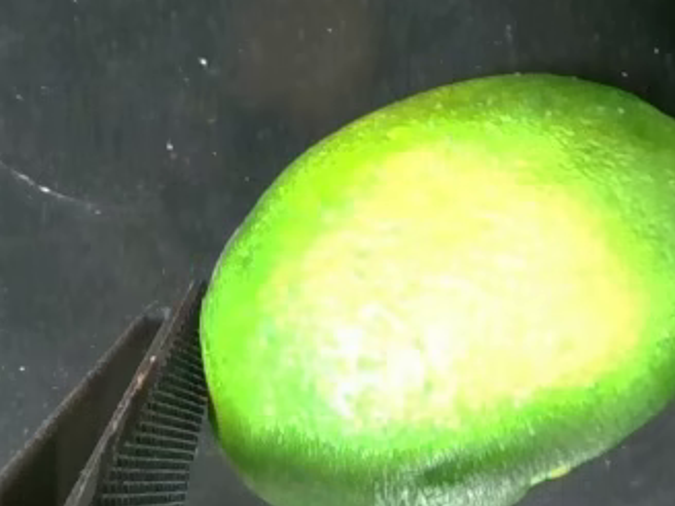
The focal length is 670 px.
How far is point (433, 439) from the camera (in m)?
0.072
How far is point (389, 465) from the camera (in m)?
0.073
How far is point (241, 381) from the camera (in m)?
0.077
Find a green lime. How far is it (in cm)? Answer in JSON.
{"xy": [468, 284], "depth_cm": 7.1}
